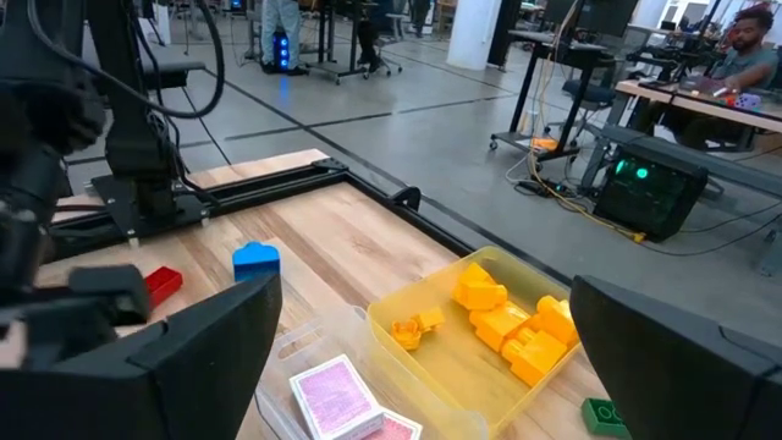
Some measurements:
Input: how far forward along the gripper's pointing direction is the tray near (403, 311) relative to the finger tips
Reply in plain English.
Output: For the fingertips to be even with the tray near (403, 311), the arm must advance 340 millimeters.
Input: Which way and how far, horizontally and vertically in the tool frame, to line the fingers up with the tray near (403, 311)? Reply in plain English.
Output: The alignment correction needed for the tray near (403, 311) in gripper coordinates is 4 millimeters to the right and 230 millimeters down.
